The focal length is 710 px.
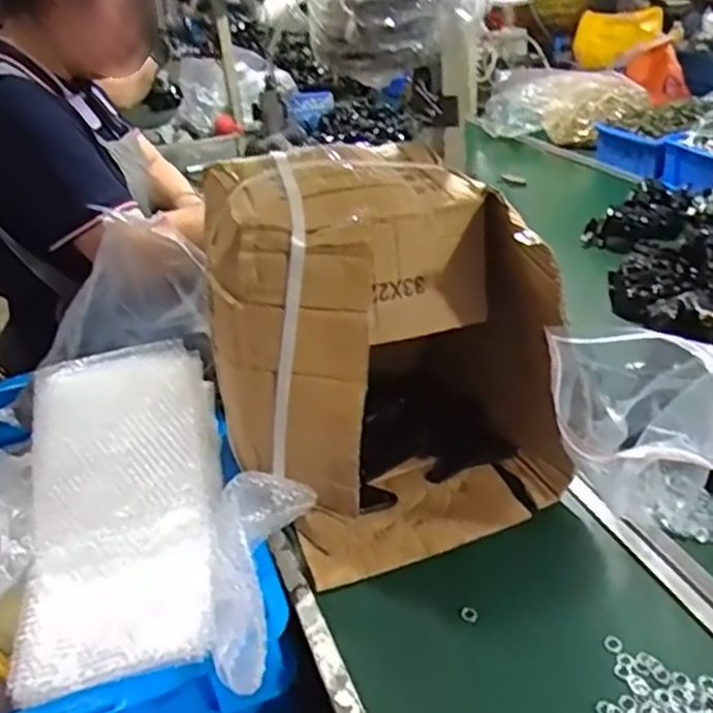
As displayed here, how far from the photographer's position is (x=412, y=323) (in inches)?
25.45

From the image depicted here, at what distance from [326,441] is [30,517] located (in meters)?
0.270

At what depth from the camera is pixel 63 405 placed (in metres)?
0.680

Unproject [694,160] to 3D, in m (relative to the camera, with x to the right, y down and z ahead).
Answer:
(0.666, -0.385, 1.404)

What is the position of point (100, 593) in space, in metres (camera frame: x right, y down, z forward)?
(-0.208, 0.193, 0.580)

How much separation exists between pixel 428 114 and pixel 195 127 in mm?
1406

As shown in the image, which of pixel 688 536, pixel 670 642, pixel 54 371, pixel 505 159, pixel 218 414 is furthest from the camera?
pixel 505 159

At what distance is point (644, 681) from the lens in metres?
0.528

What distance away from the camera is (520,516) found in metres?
0.682

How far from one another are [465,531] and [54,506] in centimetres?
37.5

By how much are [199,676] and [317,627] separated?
3.92 inches

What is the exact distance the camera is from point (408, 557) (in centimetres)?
65.8

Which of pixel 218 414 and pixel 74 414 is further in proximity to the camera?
pixel 218 414

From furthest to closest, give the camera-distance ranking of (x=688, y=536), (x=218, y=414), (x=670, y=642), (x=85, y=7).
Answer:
(x=85, y=7) → (x=218, y=414) → (x=688, y=536) → (x=670, y=642)

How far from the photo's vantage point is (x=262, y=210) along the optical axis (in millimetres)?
585

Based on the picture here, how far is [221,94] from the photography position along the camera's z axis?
2078mm

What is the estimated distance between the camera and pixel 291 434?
2.107 ft

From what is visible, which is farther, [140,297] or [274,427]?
[140,297]

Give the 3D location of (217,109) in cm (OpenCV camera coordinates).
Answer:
(-40.4, -71.9, 207.2)

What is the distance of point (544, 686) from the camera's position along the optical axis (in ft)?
1.774

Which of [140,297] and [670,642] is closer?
[670,642]

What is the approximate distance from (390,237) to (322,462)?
20.9 centimetres

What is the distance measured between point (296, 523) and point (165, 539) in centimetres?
12.2
